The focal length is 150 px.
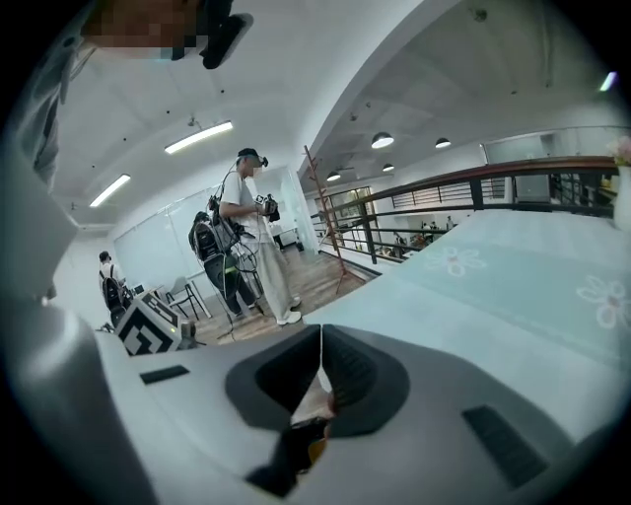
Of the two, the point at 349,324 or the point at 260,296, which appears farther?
the point at 260,296

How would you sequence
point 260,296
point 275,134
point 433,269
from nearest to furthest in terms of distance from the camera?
point 433,269, point 260,296, point 275,134

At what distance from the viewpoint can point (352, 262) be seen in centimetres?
233.3

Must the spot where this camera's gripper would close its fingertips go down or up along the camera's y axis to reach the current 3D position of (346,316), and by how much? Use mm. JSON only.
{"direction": "down", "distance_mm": 69}

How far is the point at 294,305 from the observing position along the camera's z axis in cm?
169.5

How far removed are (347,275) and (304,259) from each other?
5.396 feet

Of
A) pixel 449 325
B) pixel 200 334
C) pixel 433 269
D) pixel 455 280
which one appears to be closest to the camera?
pixel 449 325

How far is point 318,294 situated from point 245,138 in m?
3.683

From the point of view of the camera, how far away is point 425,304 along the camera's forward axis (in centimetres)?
21.9

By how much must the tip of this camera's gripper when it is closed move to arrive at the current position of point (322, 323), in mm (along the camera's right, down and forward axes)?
(10, 83, 161)

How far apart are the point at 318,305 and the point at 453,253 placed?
1.481m

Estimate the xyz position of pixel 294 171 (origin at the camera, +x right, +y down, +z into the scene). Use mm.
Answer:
(-644, -1939, 3298)

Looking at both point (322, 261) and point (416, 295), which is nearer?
point (416, 295)

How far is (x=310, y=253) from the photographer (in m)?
3.968

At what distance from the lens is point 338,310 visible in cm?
29.2

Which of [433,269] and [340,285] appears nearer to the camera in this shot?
[433,269]

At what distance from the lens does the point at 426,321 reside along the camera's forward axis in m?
0.188

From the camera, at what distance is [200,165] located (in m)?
2.542

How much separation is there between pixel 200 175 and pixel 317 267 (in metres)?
3.360

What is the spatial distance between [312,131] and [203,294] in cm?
396.2

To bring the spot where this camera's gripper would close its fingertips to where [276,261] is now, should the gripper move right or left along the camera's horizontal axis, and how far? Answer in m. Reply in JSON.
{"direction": "left", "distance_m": 0.407}

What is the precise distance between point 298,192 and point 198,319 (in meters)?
3.324

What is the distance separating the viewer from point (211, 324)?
5.893 ft

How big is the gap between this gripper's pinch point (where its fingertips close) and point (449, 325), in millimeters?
203

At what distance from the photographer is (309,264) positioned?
3140 mm

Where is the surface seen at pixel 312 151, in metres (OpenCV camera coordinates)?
(-0.166, -1.845, 2.435)

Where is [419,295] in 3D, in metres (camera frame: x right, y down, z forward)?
(0.186, 0.083, 0.246)
